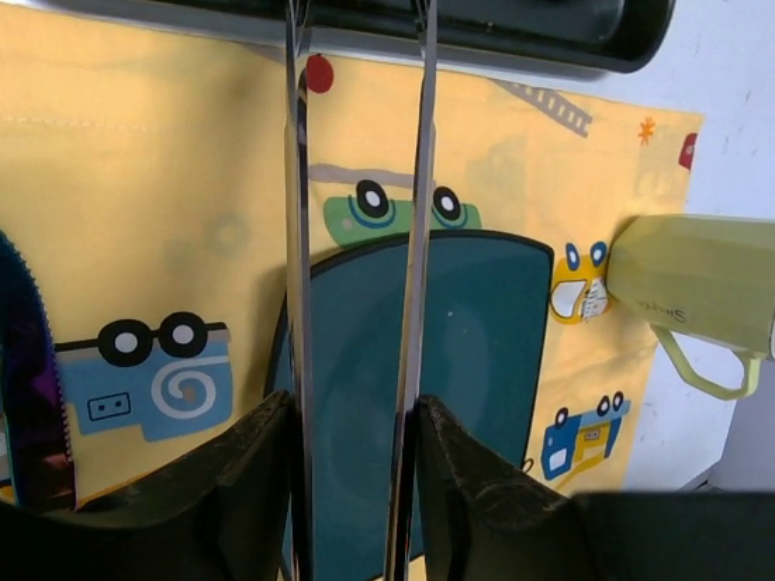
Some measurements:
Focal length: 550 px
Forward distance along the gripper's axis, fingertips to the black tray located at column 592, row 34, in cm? The black tray located at column 592, row 34 is 24.8 centimetres ahead.
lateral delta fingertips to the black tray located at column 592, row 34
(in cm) 12.6 centimetres to the right, more or less.
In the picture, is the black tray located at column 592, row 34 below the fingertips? No.
